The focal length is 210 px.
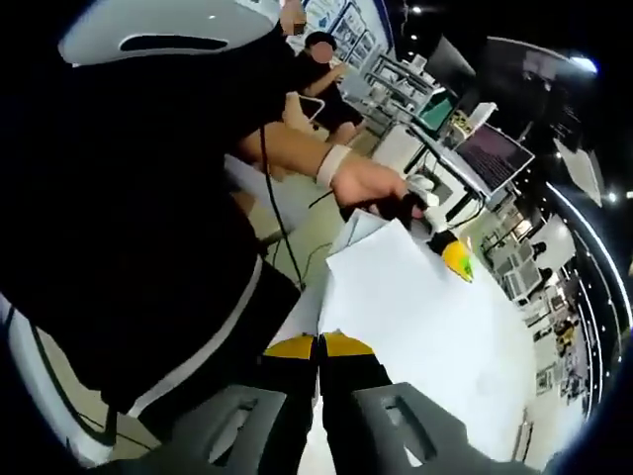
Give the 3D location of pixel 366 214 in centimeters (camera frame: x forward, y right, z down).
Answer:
(26.0, 6.3, -3.4)

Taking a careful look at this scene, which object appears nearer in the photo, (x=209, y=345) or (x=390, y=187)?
(x=209, y=345)

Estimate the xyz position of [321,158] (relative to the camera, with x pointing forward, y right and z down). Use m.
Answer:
(0.278, 0.007, -0.115)

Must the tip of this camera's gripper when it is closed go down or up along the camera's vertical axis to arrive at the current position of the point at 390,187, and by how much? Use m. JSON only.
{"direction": "up", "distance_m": 0.125}

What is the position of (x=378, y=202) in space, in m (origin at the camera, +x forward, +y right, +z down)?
(0.277, 0.084, -0.053)

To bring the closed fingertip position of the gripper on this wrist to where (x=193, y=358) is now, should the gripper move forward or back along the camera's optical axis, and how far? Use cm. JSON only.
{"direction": "forward", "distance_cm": 4.0}

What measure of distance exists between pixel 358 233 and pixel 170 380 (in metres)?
0.271

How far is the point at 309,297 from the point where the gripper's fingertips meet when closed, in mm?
63

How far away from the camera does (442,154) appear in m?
0.473

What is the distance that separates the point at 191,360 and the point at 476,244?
446.9cm

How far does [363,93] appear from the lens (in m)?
3.395

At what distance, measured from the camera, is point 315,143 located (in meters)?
0.286

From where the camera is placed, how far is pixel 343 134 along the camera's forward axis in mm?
1418

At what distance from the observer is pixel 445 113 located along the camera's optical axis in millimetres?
1015

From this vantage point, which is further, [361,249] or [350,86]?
[350,86]

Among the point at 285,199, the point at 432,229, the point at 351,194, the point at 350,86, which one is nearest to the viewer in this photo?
the point at 432,229

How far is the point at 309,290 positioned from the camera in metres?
0.192

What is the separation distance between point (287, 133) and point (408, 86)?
15.586 ft

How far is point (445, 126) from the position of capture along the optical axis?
109.6 cm

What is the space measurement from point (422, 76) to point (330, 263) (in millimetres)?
5299

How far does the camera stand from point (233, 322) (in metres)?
0.223

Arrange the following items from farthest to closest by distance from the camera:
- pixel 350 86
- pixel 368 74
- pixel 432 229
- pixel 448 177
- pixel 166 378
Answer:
1. pixel 368 74
2. pixel 350 86
3. pixel 448 177
4. pixel 432 229
5. pixel 166 378

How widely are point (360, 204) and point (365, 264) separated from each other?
109 mm

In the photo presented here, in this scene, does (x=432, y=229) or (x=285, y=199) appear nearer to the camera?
(x=432, y=229)

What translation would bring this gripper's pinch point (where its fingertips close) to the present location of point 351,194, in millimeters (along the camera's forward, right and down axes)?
(150, 36, -118)

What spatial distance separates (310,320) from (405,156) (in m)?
1.777

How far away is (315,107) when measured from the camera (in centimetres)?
139.6
